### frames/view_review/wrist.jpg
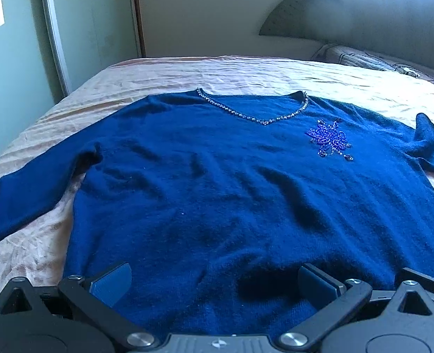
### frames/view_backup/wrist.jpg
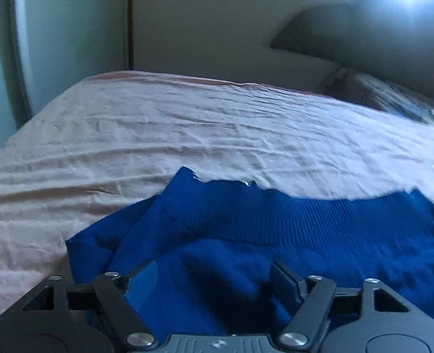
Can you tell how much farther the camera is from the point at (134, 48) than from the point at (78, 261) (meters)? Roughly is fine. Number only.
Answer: 1.11
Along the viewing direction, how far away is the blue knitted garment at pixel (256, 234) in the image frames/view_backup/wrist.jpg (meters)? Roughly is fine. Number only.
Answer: 0.20
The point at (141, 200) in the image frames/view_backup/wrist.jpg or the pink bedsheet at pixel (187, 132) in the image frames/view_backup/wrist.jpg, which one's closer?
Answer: point at (141, 200) in the image frames/view_backup/wrist.jpg
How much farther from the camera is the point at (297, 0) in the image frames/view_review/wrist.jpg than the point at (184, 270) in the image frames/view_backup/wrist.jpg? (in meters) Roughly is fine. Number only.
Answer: 1.02
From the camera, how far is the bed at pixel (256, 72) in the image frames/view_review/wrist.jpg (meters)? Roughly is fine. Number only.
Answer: 0.58
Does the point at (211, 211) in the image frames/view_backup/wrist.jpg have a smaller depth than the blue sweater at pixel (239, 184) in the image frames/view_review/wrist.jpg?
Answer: yep
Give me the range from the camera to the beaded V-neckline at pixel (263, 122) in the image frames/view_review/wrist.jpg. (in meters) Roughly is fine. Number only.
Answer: 0.36
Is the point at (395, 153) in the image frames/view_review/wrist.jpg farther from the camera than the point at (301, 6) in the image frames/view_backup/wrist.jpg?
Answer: nope
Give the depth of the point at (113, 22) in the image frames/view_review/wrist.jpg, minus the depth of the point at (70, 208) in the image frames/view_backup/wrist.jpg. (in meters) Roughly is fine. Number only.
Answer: 0.93
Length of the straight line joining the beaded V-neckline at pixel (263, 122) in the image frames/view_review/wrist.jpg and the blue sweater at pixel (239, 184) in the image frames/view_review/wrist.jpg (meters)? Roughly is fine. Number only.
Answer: 0.15
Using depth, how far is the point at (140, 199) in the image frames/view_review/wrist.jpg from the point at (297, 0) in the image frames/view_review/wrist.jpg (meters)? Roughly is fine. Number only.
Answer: 1.51
